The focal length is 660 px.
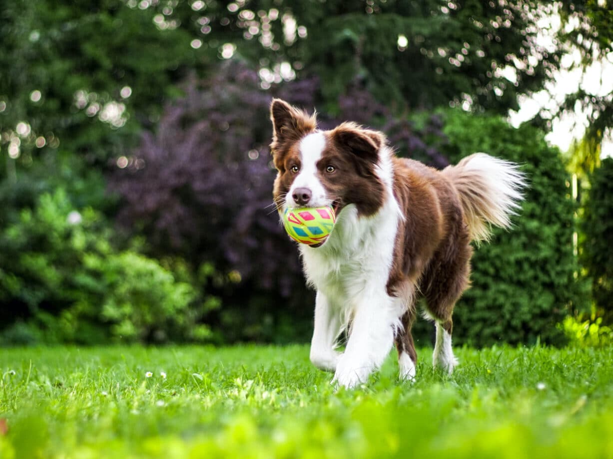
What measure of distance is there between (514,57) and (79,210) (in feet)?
27.2

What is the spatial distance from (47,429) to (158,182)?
8.24 meters

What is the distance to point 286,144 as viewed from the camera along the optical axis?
4.28 m

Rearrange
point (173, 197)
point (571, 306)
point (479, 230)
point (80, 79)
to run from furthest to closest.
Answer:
point (80, 79)
point (173, 197)
point (571, 306)
point (479, 230)

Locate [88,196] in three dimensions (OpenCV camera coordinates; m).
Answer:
(-3.98, -0.61, 12.02)

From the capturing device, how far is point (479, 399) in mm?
2678

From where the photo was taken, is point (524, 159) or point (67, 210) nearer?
point (524, 159)

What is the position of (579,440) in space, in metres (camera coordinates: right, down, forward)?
(0.69, 0.53, 1.66)

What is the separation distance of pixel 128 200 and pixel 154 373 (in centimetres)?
672

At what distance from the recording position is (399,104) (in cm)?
920

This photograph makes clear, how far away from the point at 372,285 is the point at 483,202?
5.22 feet

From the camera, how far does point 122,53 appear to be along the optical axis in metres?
13.8

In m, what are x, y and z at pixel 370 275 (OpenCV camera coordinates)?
(0.39, 0.28, 4.02)

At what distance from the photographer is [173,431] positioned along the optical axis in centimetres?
222

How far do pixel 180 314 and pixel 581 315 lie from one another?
624 cm

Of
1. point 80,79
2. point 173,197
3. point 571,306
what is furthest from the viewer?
point 80,79

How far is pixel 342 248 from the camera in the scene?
4070mm

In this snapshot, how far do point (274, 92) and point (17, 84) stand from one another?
5687 millimetres

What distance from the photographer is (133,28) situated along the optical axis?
1332cm

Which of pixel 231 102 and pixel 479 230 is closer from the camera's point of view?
pixel 479 230

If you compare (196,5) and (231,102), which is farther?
(196,5)

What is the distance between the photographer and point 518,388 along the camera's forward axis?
2908mm

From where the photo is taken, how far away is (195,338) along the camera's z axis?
11.1 metres
